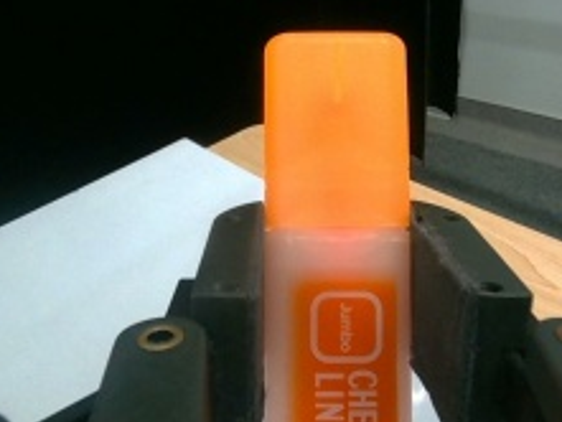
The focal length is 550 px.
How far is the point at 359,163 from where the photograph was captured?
0.08 metres

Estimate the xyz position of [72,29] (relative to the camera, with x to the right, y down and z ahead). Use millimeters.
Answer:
(-317, -277, 847)

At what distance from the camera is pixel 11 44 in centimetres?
78.8

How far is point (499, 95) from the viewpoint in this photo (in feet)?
5.62

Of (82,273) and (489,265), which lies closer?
(489,265)

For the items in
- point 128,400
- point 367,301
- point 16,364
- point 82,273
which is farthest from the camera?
point 82,273

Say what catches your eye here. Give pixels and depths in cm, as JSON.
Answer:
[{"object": "orange highlighter", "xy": [336, 296], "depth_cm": 8.1}]

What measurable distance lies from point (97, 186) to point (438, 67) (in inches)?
58.74

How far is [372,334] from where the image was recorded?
0.265 feet

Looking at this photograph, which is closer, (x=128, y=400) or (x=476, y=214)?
(x=128, y=400)

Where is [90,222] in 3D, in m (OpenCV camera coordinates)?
(-0.162, 0.010, 0.473)

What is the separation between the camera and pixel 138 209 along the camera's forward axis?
479 millimetres

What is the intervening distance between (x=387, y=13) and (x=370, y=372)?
1264 mm

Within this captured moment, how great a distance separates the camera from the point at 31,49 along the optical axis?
2.658ft

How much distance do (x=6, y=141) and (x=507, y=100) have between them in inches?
56.39

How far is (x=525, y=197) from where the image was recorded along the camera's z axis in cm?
143.3

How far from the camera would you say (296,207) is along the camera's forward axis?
8.4 cm

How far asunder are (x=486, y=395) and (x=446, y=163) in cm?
162.4
